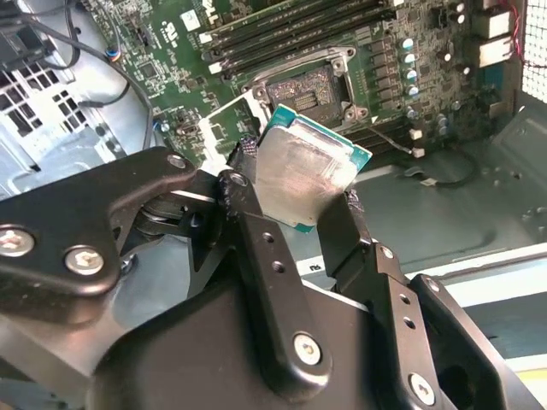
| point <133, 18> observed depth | 0.271 m |
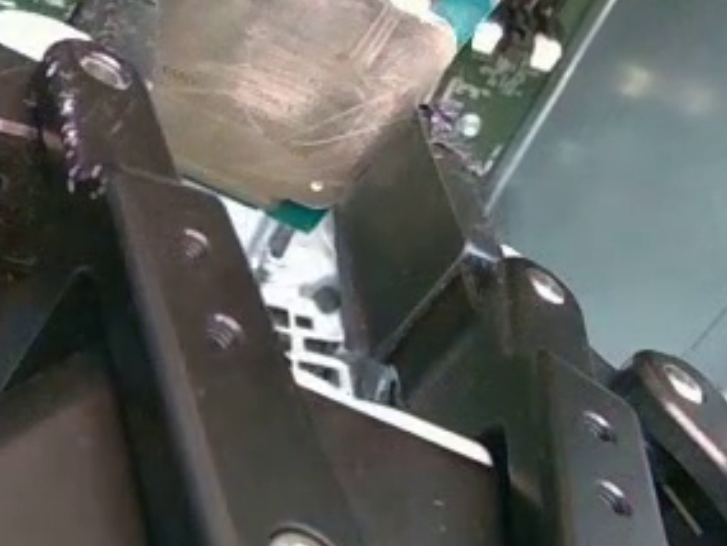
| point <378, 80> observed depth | 0.146 m |
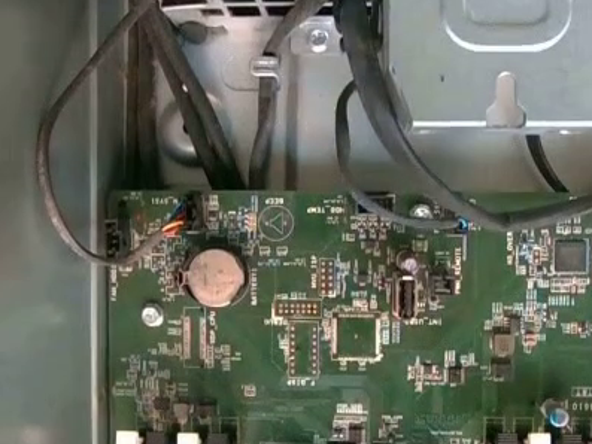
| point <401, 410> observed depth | 0.204 m |
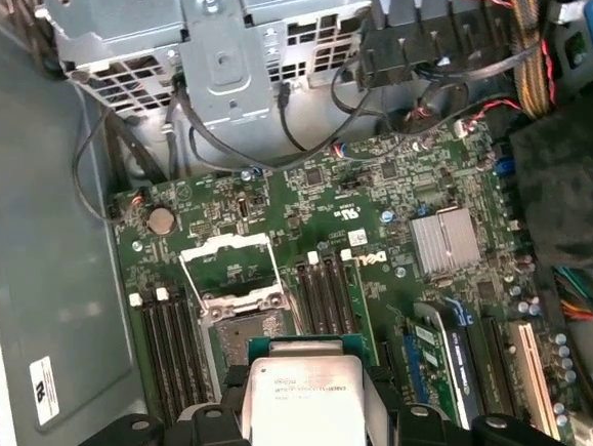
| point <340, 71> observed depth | 0.313 m |
